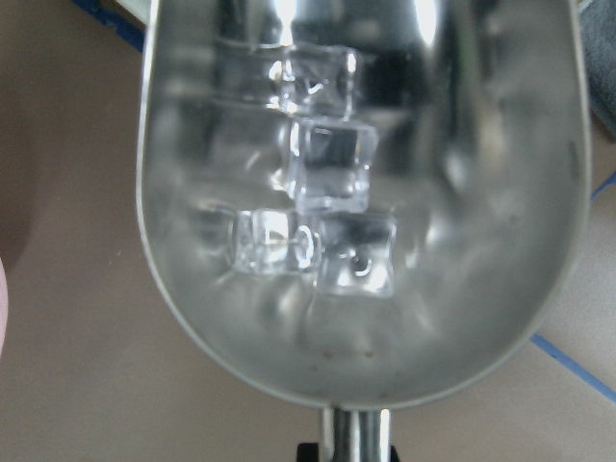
Q: What's the camera depth reading for the point at (193, 357)? (in cm) Answer in JSON.
A: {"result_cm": 34.9}
Q: I want to know how far the point at (88, 113) is from the point at (156, 297). (in cm) Answer in JSON.
A: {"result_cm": 13.3}
Q: Does the point at (95, 331) appear closer to the camera than the point at (118, 99) in this picture? Answer in JSON.
A: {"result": false}
Q: So how far away from us is the point at (125, 114) in this picture? (in cm) Answer in JSON.
A: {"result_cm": 26.2}
Q: What is the depth value of the point at (88, 113)? (in cm) Answer in JSON.
A: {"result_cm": 25.9}
Q: What's the range from the camera to the point at (156, 297)? (in cm) Answer in JSON.
A: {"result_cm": 32.0}
Q: I'd like the distance from the camera to the point at (83, 251). (in cm) Answer in JSON.
A: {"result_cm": 29.6}
